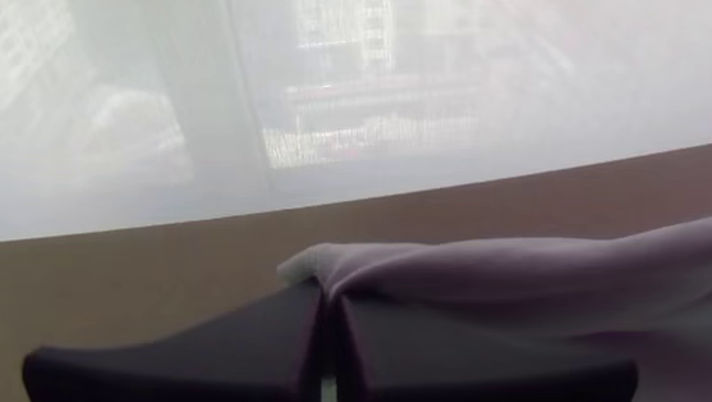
Which is closer to where the photo was taken from, the spot at (219, 272) or the spot at (331, 96)?
=> the spot at (219, 272)
How far does the camera sit from the spot at (586, 21)? Roughly is fine.
=> approximately 36 cm
Please tell me the depth of the spot at (244, 222) as seen from the camera. Roughly is fine.
=> approximately 19 cm
What is the depth value of the spot at (137, 193)? Roughly is fine.
=> approximately 43 cm
What distance is there between the spot at (331, 96) and the spot at (244, 222)? Roughly is fine.
=> approximately 23 cm
From the camera, how far is the spot at (208, 80)? Roughly is fine.
=> approximately 36 cm
